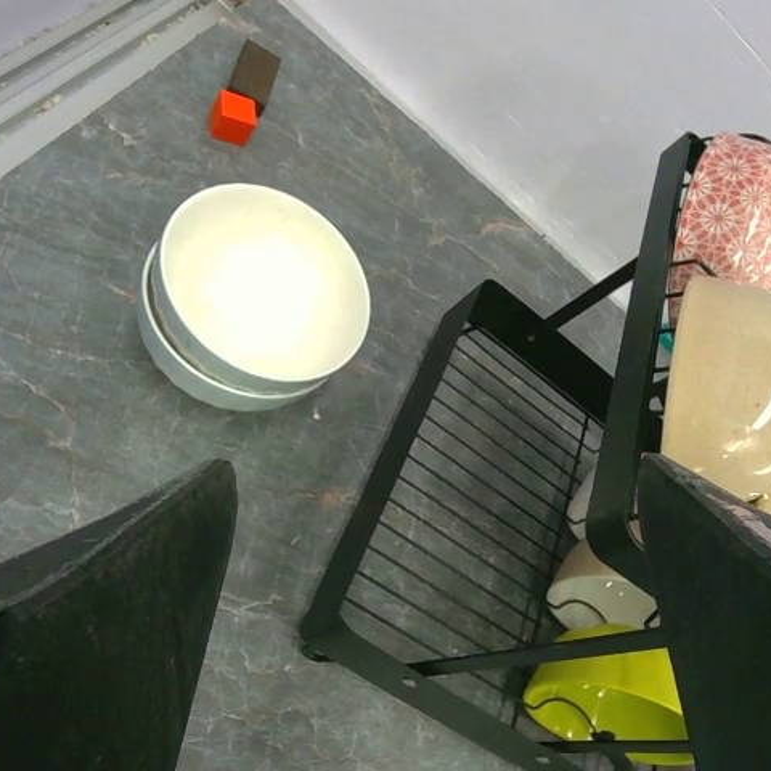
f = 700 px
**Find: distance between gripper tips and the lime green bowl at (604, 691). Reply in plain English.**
The gap is 0.332 metres.

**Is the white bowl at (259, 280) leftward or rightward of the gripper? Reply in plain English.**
Left, I think.

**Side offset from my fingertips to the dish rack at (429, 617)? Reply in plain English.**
0.006 metres to the left, more or less.

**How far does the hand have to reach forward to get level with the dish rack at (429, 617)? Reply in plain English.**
Roughly 0.090 metres ahead of the tips.

